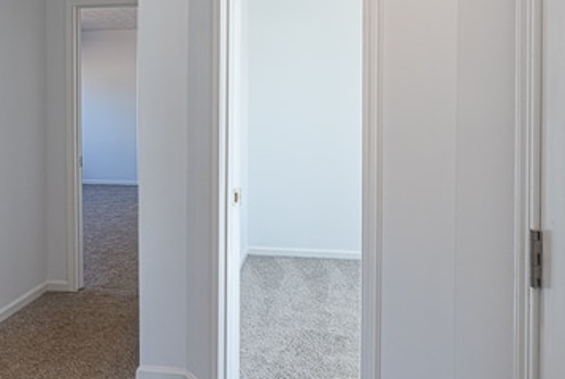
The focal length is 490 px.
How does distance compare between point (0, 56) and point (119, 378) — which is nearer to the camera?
point (119, 378)

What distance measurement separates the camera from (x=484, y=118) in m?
1.09

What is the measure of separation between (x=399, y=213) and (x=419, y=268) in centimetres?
15

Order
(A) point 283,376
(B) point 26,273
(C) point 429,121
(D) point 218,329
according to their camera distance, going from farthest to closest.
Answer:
(B) point 26,273 > (A) point 283,376 > (D) point 218,329 > (C) point 429,121

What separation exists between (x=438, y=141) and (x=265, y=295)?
2.90m

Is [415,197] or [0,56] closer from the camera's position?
[415,197]

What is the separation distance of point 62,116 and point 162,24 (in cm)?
185

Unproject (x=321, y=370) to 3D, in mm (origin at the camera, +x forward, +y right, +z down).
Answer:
(2797, 198, 956)

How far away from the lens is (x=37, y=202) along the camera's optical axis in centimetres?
370

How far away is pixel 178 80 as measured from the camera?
239 cm

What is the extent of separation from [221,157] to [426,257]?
1168 mm

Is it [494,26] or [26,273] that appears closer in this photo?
[494,26]

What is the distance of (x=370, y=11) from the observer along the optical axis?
1.35 metres

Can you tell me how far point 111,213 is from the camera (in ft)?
23.5

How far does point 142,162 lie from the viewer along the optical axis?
246 cm

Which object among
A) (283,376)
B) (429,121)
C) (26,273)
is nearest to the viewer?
(429,121)

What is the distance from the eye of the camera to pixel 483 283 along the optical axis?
44.3 inches

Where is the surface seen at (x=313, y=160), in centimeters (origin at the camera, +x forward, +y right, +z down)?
(490, 29, -30)

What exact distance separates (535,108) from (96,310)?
3343mm

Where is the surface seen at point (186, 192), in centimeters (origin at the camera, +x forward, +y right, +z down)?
(247, -49, 1)

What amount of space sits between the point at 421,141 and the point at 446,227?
22 cm

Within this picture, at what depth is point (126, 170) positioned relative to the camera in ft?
32.2

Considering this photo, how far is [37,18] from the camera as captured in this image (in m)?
3.54
